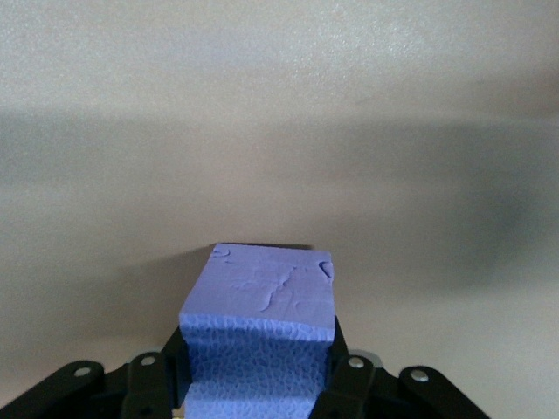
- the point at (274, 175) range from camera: 17.2 centimetres
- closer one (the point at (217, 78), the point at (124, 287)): the point at (217, 78)
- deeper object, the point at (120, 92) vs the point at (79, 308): the point at (79, 308)
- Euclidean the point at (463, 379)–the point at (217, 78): 26.0 centimetres
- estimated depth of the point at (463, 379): 24.4 centimetres
